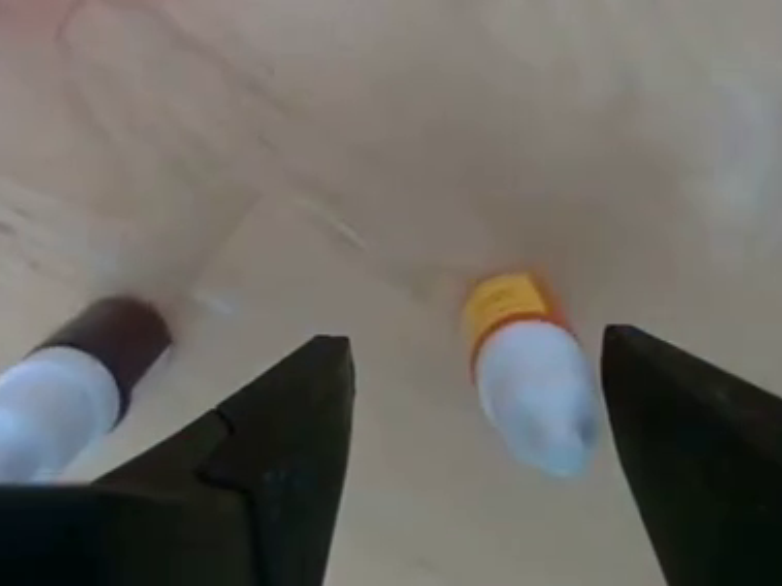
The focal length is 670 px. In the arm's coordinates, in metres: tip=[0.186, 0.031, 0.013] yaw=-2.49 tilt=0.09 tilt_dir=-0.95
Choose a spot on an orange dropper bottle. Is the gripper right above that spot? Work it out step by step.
Orange dropper bottle: pixel (527, 376)
Where the gripper would land: (480, 349)
Gap right in the image ≈ 0.006 m
Gap up in the image ≈ 0.000 m
Image right, in the arm's axes = (cos(yaw), sin(yaw)) = (cos(-2.49), sin(-2.49)) = (-0.795, -0.606)
Image up, in the arm's axes = (-sin(yaw), cos(yaw)) = (0.606, -0.795)
Move = gap right × image right + gap up × image up = 0.006 × (-0.795, -0.606) + 0.000 × (0.606, -0.795) = (-0.005, -0.004) m
New position = tip + move = (0.186, 0.031) + (-0.005, -0.004) = (0.181, 0.027) m
Distance to move = √((-0.005)² + (-0.004)²) = 0.006 m
Lined up (within 0.02 m)? 0.006 < 0.02, so yes
